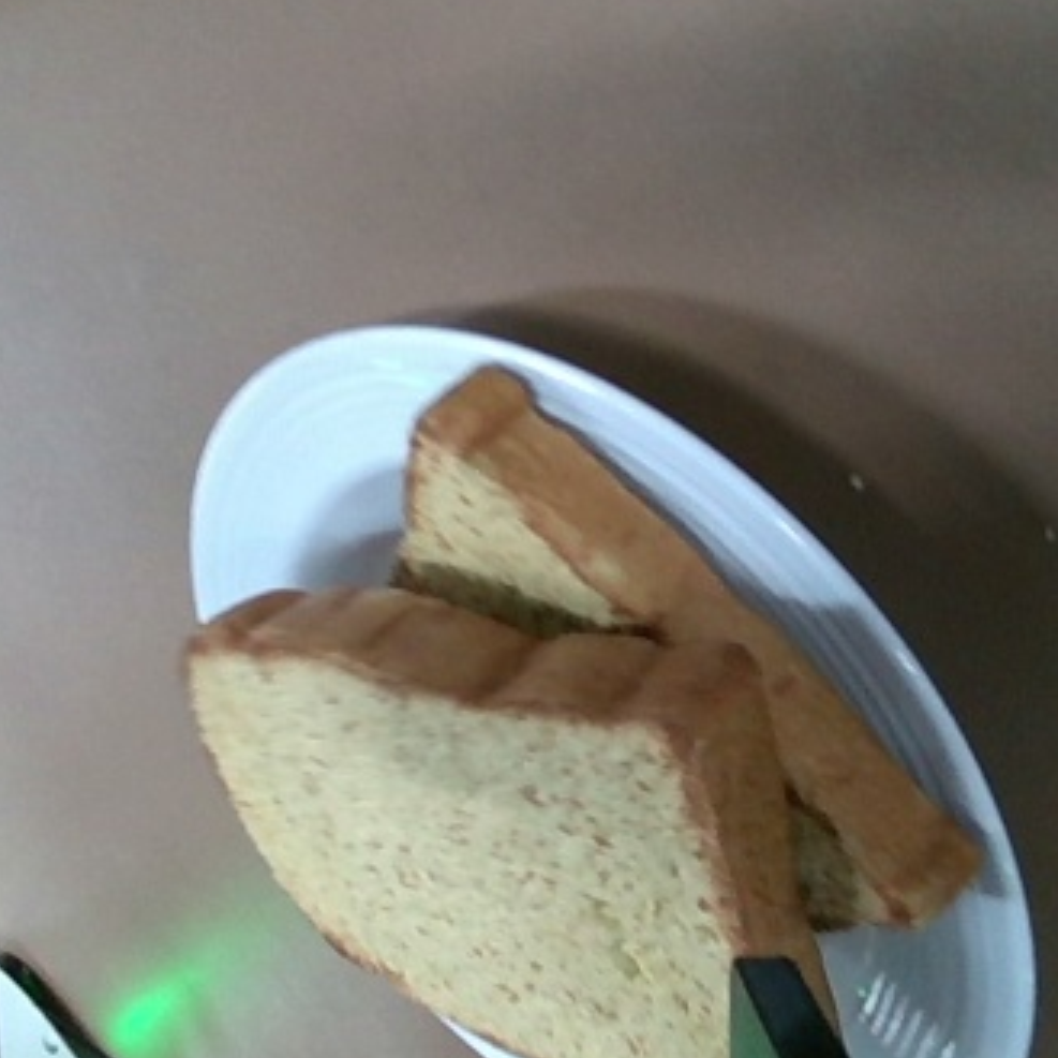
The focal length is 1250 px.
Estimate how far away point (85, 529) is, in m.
0.444
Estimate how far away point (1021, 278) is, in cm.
18.7
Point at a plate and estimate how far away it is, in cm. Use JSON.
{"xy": [300, 471], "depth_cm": 28.4}
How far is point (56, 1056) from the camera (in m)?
0.751
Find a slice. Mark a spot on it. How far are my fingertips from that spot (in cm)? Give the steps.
Where the fingertips would meet: pixel (365, 979), depth ≈ 16.4 cm
Slice: pixel (529, 828), depth ≈ 21.5 cm
Ahead = object depth - fingertip depth = 21.5 - 16.4 = 5.1 cm
Right of the fingertips ≈ 2.5 cm
Down from the fingertips ≈ -0.7 cm
Straight-line distance = sqrt(ahead^2 + right^2 + down^2) = sqrt(5.1^2 + 2.5^2 + (-0.7)^2) = 5.7 cm
